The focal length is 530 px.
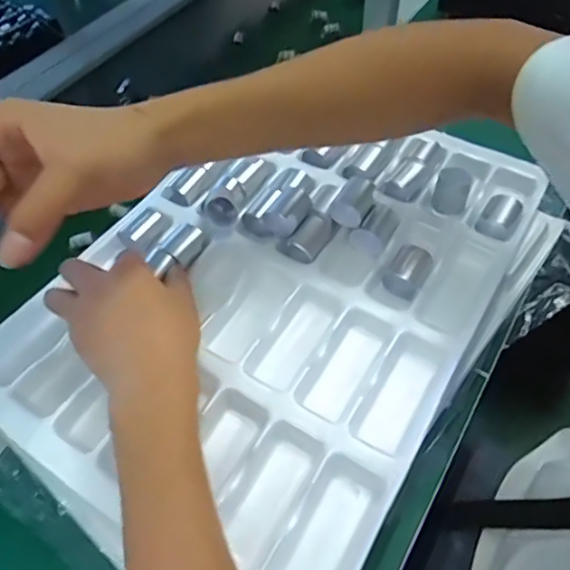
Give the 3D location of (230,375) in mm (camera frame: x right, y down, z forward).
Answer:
(-40, 66, 392)

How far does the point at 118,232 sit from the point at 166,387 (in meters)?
0.206

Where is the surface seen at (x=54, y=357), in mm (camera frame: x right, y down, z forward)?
(-178, 56, 410)

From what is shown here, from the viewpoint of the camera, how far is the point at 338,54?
350 mm

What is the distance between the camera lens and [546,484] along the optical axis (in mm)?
481

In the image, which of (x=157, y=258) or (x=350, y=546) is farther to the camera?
(x=157, y=258)

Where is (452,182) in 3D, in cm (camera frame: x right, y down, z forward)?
(15.0, -9.3, 48.0)

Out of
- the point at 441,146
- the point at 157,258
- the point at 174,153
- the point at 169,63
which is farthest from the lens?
the point at 169,63

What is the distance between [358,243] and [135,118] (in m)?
0.228

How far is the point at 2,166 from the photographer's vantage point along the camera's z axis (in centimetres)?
30.7

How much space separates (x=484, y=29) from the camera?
0.363m

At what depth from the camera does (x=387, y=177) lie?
499 mm

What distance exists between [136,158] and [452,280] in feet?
0.925

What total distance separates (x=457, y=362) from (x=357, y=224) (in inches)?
5.49

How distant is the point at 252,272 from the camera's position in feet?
1.488

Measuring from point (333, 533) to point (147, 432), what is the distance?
13.7 cm

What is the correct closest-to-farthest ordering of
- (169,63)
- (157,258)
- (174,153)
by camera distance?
(174,153) < (157,258) < (169,63)

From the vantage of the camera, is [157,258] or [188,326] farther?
[157,258]

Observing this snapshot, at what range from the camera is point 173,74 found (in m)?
1.160

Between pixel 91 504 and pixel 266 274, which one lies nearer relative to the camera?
pixel 91 504

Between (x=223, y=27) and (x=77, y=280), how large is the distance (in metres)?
0.900

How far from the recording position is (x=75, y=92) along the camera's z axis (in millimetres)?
1088

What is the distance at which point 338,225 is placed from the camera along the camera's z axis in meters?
0.468
